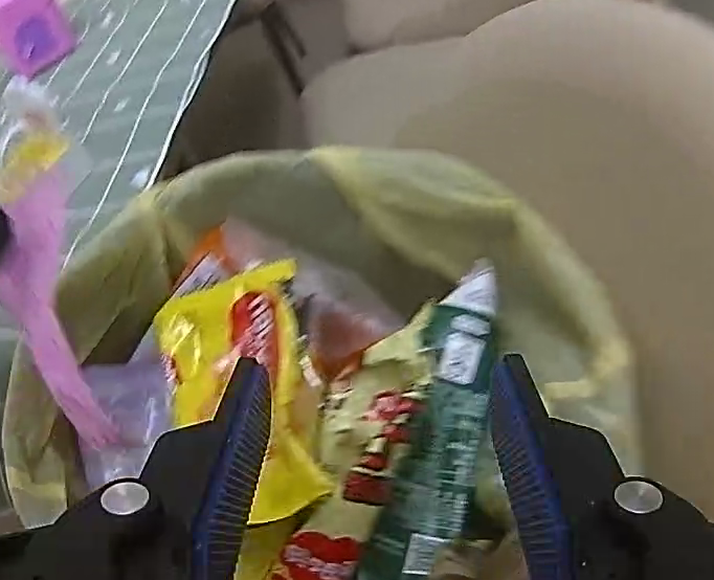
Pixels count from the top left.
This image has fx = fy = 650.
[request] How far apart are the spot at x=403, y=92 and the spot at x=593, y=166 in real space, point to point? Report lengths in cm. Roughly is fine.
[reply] Close to 79 cm.
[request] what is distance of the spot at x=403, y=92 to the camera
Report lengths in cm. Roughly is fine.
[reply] The spot at x=403, y=92 sits about 95 cm away.
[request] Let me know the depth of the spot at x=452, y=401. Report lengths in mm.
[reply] Somewhere near 243 mm.
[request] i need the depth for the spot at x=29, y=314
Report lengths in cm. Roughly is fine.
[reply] Around 17 cm.
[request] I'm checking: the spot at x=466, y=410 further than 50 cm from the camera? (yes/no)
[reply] no
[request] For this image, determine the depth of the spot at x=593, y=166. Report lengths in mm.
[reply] Close to 206 mm.
